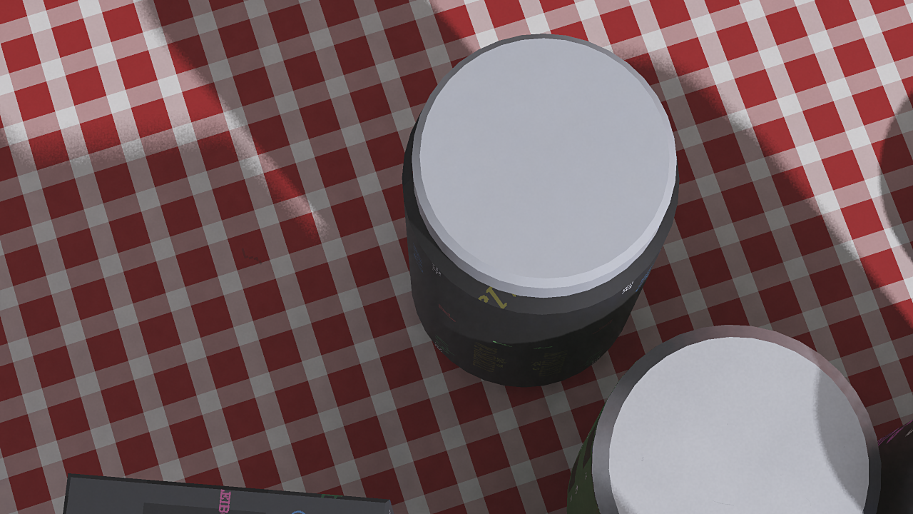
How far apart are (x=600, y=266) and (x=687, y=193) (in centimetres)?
15.6

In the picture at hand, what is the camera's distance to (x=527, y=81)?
465 mm

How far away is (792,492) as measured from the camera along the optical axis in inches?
18.53

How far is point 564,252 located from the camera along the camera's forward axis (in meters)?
0.46

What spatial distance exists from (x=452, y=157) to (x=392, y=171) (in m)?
0.14

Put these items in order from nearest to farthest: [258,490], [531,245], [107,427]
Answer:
[258,490]
[531,245]
[107,427]

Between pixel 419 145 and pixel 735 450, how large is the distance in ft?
0.36

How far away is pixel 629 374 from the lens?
481 millimetres

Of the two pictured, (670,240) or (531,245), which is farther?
(670,240)

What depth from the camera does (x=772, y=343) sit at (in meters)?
0.48

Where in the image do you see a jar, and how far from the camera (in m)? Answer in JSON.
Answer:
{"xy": [536, 206], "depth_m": 0.457}

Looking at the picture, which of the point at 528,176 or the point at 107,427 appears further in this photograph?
the point at 107,427

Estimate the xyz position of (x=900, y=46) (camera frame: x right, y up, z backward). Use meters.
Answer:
(0.146, 0.069, -0.615)

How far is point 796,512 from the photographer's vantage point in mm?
470

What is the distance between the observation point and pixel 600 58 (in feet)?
1.53

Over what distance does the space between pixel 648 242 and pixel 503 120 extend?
0.05m

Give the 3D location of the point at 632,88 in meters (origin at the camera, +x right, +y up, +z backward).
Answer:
(0.044, 0.042, -0.464)

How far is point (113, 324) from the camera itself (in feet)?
1.94
